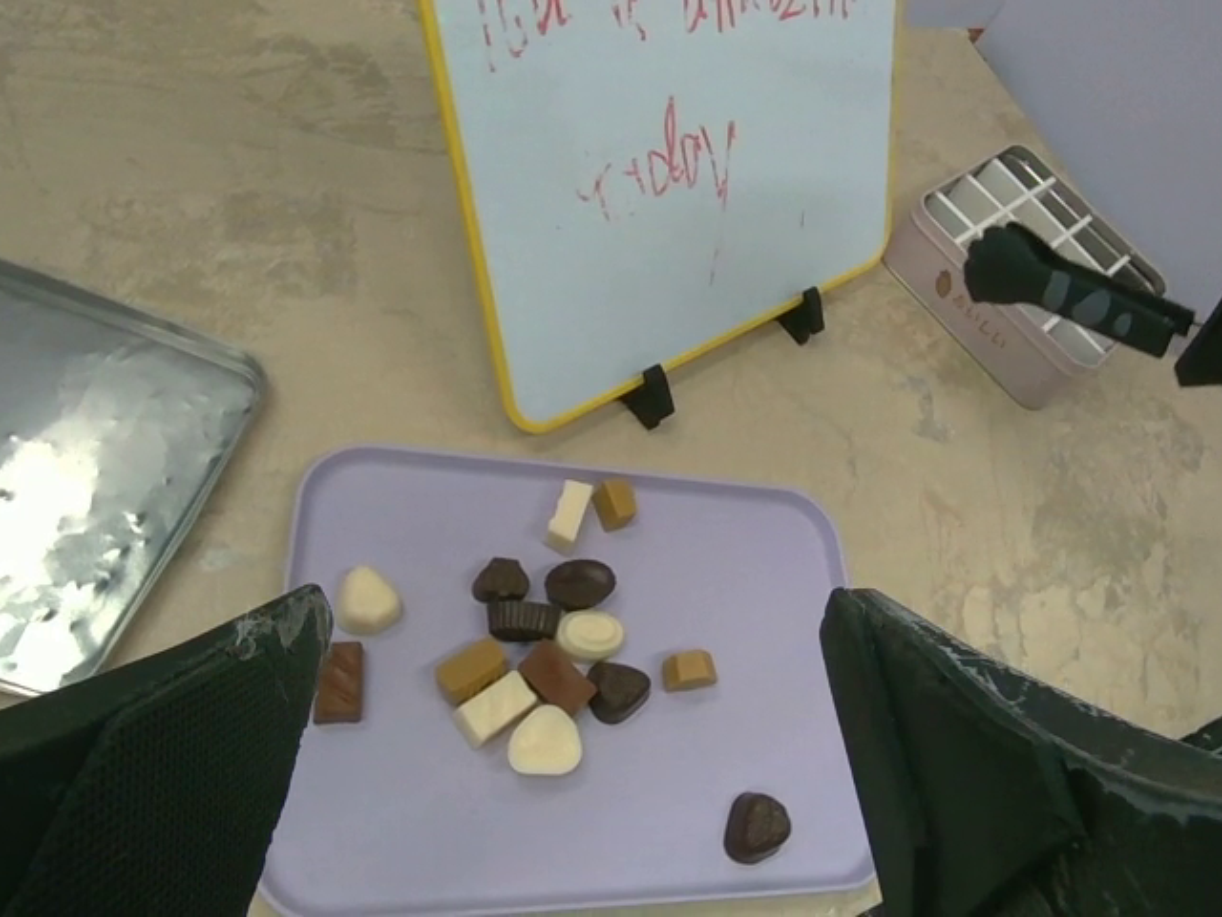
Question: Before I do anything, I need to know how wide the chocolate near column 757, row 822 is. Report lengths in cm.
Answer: around 3.0 cm

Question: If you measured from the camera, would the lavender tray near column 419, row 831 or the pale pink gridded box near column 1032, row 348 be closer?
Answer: the lavender tray

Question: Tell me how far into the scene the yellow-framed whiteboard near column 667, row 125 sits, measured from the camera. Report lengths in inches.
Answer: around 17.2 in

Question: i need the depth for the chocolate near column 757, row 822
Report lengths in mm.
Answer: around 394 mm

